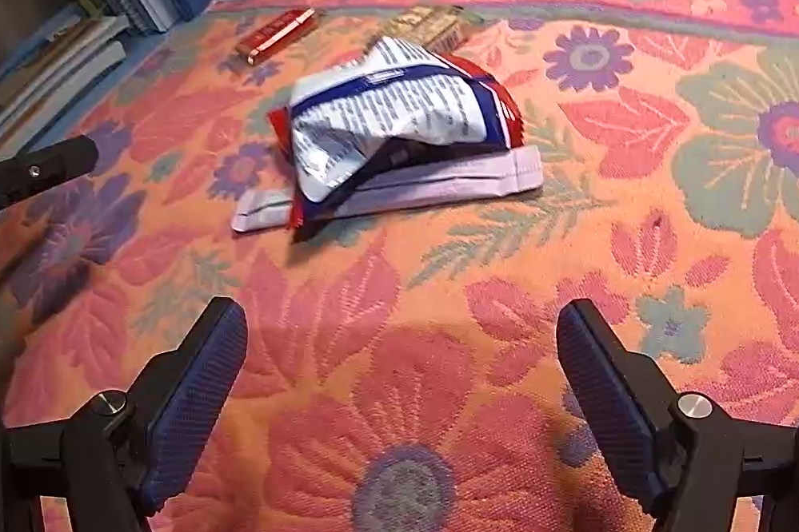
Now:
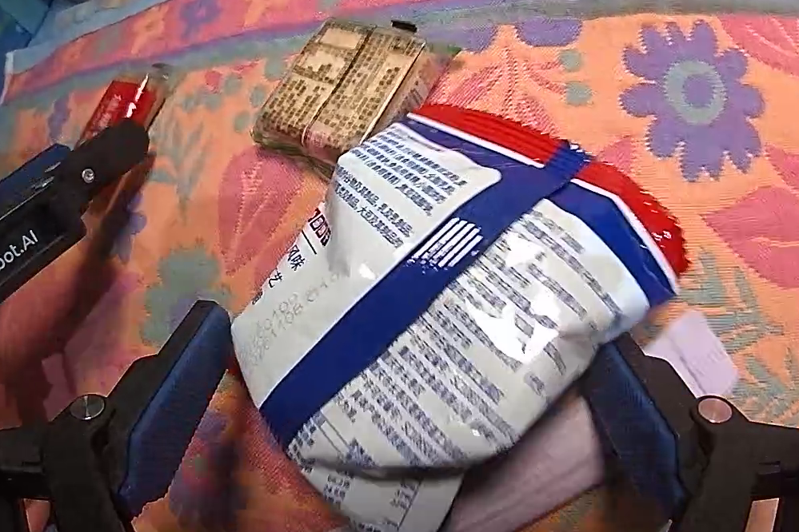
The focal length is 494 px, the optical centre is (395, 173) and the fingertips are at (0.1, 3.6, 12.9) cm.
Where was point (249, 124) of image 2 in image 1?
[358, 41]
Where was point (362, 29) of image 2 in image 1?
[435, 6]
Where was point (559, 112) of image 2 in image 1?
[509, 55]
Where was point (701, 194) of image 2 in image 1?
[564, 96]
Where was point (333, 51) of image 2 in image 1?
[417, 14]
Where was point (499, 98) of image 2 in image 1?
[484, 47]
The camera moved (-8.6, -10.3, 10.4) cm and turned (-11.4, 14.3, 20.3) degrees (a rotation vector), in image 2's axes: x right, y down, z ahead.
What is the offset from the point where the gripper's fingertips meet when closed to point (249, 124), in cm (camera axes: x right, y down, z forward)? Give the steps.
Match in image 1: (358, 41)
Lens distortion: small
Without the rotation = (358, 41) rotated by (11.4, -14.3, -20.3) degrees = (153, -35)
Parallax in y = -35 − 124 = -159 px
Pixels from centre = -35 − 173 = -208 px
Depth = (focal length × move down − pixels from centre × move ahead) ÷ parallax = (494 × (-10.3) − (-208) × 10.4) ÷ (-159) = (-5088.2 − (-2163.2)) ÷ (-159) = -2925 ÷ (-159) = 18.4 cm
Right of the camera ≈ -5.6 cm
Down from the camera ≈ -1.9 cm
Offset = (right, down, depth) − fingertips = (-5.6, -1.9, 18.4) − (0.1, 3.6, 12.9) = (-5.7, -5.5, 5.5) cm
Between the fingers? no
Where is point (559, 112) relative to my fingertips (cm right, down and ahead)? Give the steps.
Match in image 1: (509, 55)
Lens distortion: small
Without the rotation = (509, 55) rotated by (11.4, -14.3, -20.3) degrees = (321, -64)
Parallax in x = 321 − 559 = -238 px
Pixels from centre = 321 − 395 = -74 px
Depth = (focal length × move right − pixels from centre × move ahead) ÷ parallax = (494 × (-8.6) − (-74) × 10.4) ÷ (-238) = (-4248.4 − (-769.6)) ÷ (-238) = -3478.8 ÷ (-238) = 14.6 cm
Right of the camera ≈ 5.1 cm
Down from the camera ≈ -1.9 cm
Offset = (right, down, depth) − fingertips = (5.1, -1.9, 14.6) − (0.1, 3.6, 12.9) = (5.0, -5.5, 1.7) cm
Between the fingers? no
